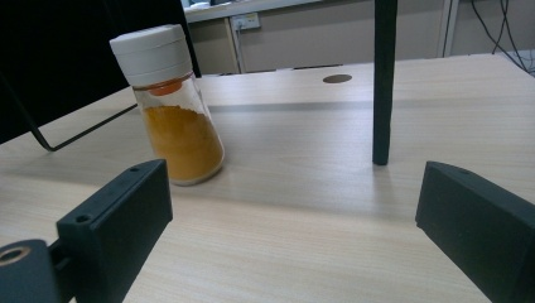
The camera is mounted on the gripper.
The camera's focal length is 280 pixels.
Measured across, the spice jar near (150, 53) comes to 0.045 meters.
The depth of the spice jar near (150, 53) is 0.180 meters.
